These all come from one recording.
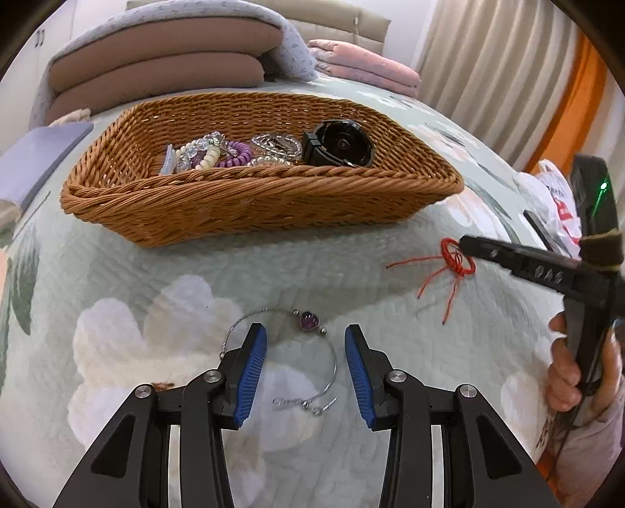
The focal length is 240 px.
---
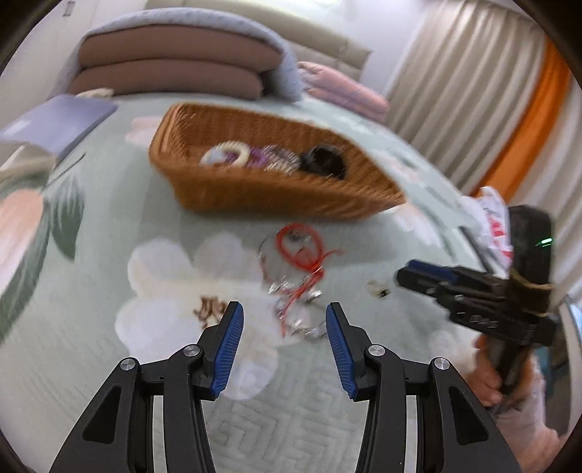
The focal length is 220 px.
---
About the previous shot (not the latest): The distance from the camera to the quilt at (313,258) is 6.2 in.
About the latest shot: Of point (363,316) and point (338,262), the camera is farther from point (338,262).
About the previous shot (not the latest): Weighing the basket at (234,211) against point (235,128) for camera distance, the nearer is the basket at (234,211).
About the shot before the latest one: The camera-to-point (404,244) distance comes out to 7.2 in.
